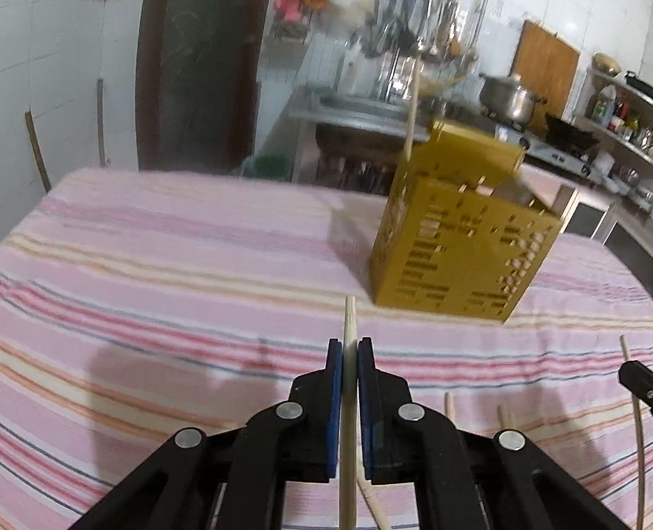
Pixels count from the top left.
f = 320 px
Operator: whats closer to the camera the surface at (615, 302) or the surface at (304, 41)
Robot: The surface at (615, 302)
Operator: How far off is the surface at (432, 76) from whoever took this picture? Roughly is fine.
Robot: ~127 cm
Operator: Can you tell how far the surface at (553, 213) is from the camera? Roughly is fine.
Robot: ~25 cm
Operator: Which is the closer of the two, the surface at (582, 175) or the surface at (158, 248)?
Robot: The surface at (158, 248)
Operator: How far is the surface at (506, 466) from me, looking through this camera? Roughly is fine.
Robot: ~5 cm
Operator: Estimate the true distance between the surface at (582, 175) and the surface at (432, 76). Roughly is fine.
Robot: ~83 cm
